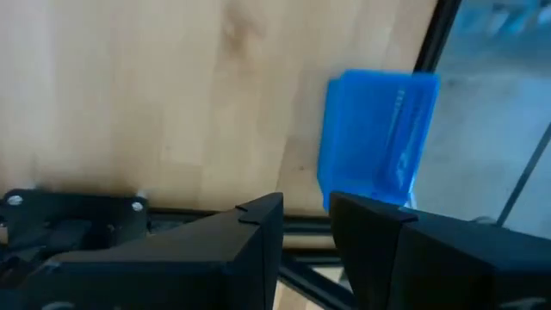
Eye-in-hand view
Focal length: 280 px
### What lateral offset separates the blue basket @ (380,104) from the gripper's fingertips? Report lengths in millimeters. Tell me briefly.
110 mm to the right, more or less.

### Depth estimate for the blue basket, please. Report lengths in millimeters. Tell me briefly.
I'd estimate 329 mm.

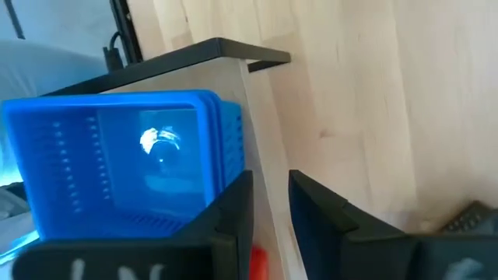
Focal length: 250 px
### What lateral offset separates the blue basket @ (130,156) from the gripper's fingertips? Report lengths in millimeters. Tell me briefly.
110 mm to the left, more or less.

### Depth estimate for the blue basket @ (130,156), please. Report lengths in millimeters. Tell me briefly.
I'd estimate 212 mm.

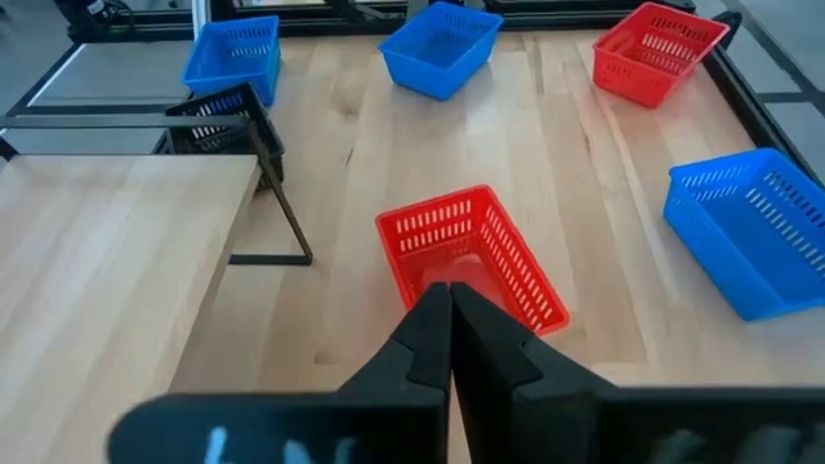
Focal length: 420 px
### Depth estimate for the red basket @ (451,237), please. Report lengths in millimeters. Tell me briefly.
I'd estimate 425 mm.

